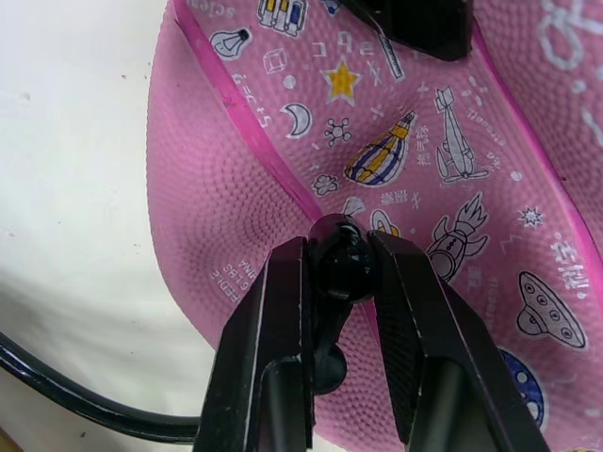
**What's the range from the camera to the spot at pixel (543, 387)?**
8.3 cm

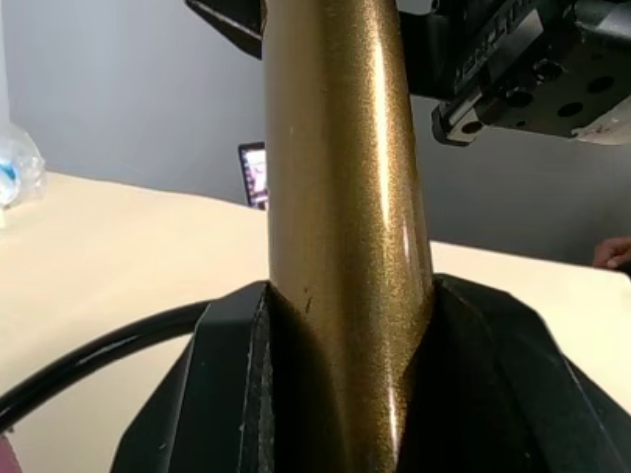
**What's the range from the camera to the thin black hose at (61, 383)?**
15.7 cm

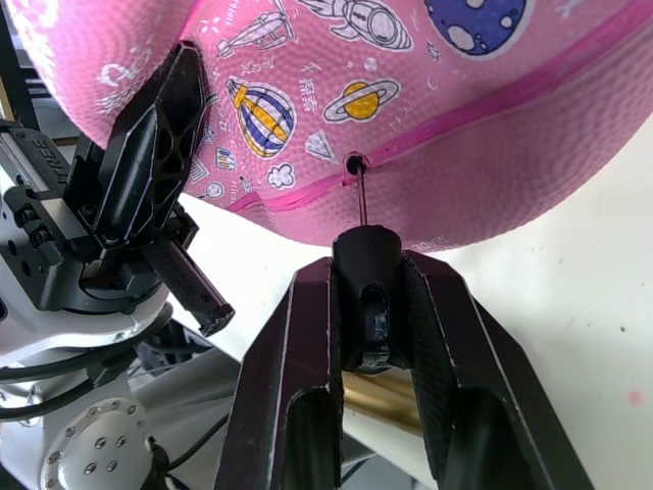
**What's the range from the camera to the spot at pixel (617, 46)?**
6.7 cm

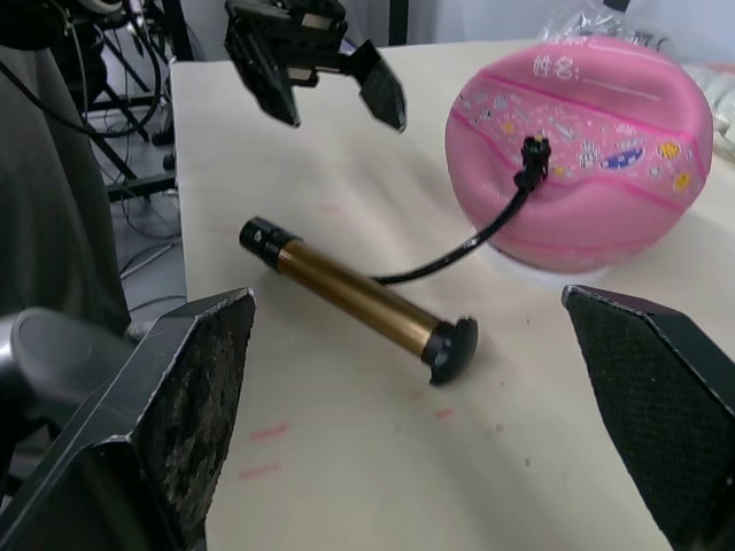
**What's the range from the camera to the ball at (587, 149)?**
28.6 cm

